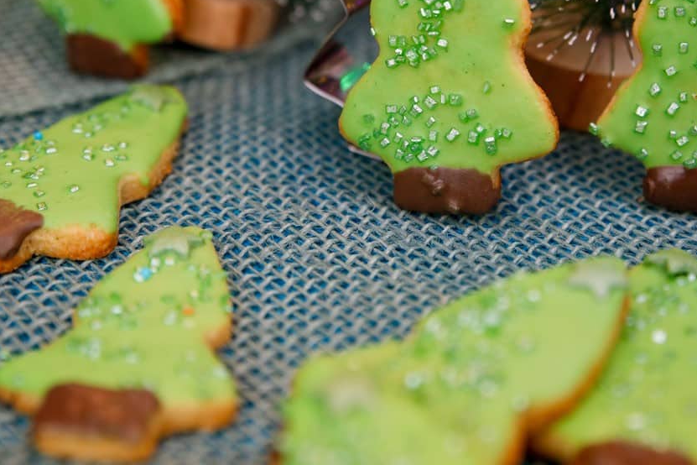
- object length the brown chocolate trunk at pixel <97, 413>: 22 mm
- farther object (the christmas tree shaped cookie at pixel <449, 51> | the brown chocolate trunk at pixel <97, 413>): the christmas tree shaped cookie
